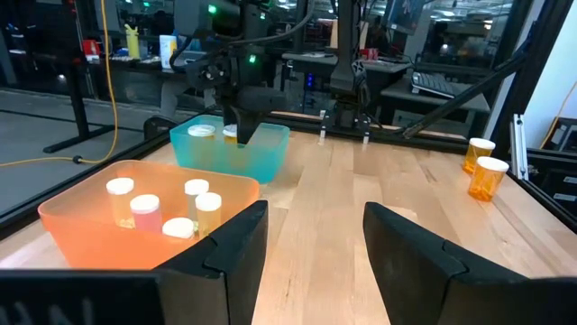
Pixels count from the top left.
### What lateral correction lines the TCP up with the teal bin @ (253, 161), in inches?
left: 2.8 inches

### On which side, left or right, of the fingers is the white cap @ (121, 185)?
left

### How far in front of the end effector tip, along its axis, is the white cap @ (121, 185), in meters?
0.196 meters

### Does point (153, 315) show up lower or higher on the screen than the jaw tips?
lower

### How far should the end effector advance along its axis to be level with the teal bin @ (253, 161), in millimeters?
339 millimeters

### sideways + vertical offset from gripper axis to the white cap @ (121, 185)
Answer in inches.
left: 7.8 inches; down: 2.9 inches

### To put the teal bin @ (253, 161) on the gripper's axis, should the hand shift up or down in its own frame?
down

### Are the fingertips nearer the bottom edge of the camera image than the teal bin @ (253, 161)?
yes

